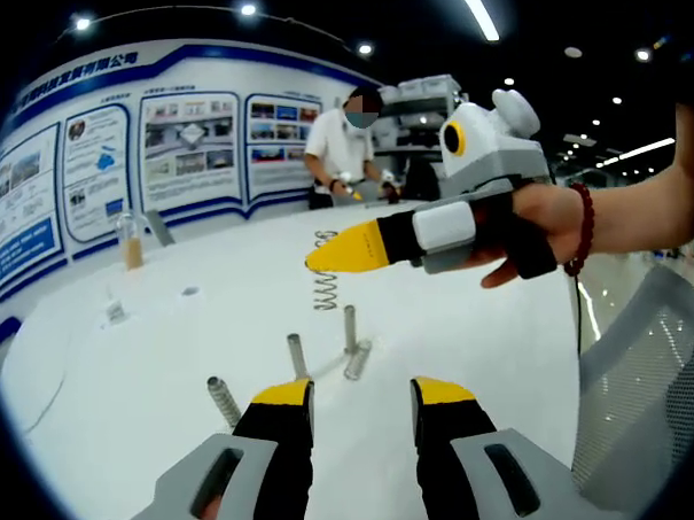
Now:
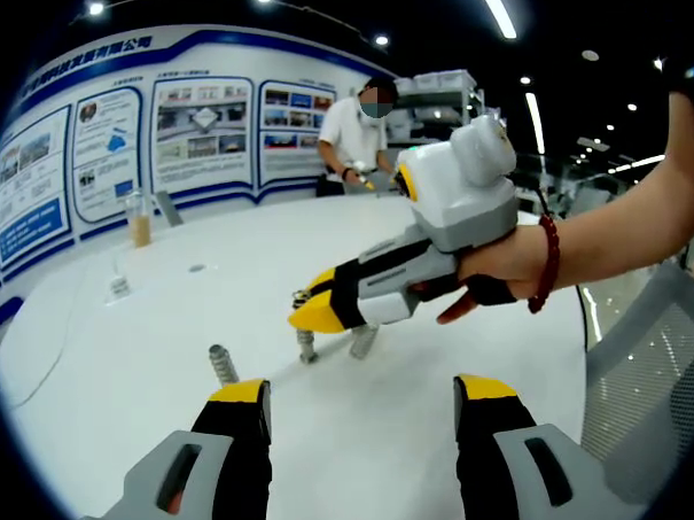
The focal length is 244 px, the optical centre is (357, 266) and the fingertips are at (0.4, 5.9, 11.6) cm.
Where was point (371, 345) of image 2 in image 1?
[363, 366]
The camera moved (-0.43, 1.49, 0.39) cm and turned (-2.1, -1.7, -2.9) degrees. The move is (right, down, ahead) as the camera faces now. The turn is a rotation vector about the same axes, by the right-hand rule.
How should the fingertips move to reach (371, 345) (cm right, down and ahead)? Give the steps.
Match in image 1: (363, 366)
Lens distortion: too large to triangulate
Estimated depth ≈ 24.0 cm
Right of the camera ≈ 1.4 cm
Down from the camera ≈ 8.0 cm
Offset = (right, down, depth) - fingertips = (1.4, 8.0, 24.0) - (0.4, 5.9, 11.6) = (1.0, 2.1, 12.4) cm
Between the fingers? no
